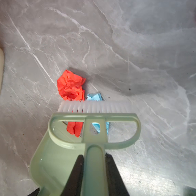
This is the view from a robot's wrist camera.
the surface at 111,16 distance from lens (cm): 21.4
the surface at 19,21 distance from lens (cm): 32.6
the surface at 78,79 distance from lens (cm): 23.2
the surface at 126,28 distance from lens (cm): 20.3
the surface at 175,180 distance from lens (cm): 17.1
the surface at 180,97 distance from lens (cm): 17.0
